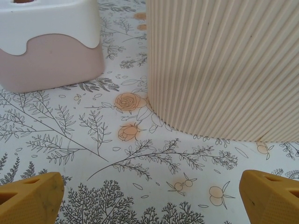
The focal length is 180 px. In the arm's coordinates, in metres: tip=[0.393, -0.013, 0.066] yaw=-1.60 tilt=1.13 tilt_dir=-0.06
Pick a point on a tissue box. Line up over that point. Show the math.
Tissue box: pixel (51, 42)
Spot straight below the gripper: (147, 207)
Offset right in the picture ≈ -0.089 m
Offset up in the picture ≈ 0.121 m
Picture right, in the arm's axes = (cos(yaw), sin(yaw)) = (cos(-1.60), sin(-1.60)) = (-0.029, -1.000)
Picture up, in the arm's axes = (-sin(yaw), cos(yaw)) = (1.000, -0.029)
Move = offset right × picture right + offset up × picture up = -0.089 × (-0.029, -1.000) + 0.121 × (1.000, -0.029) = (0.124, 0.085) m
Goal = tip + move = (0.393, -0.013) + (0.124, 0.085) = (0.517, 0.072) m
Length of the move = √(0.124² + 0.085²) = 0.150 m
Lined up before moving (within 0.02 m)? 0.150 ≥ 0.02, so no
